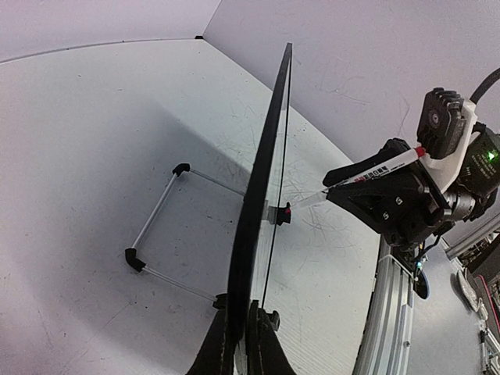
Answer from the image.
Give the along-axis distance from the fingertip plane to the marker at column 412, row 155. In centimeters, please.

I'd say 11.5 cm.

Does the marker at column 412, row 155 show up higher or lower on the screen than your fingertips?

In the image, the marker at column 412, row 155 appears higher than the fingertips.

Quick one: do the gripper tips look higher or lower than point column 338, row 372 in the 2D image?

In the 2D image, the gripper tips appear higher than point column 338, row 372.

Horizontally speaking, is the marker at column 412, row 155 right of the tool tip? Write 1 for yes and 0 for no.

1

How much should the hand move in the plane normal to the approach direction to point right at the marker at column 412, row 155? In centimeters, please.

You'd move 13.6 cm to the right and 2.7 cm up.

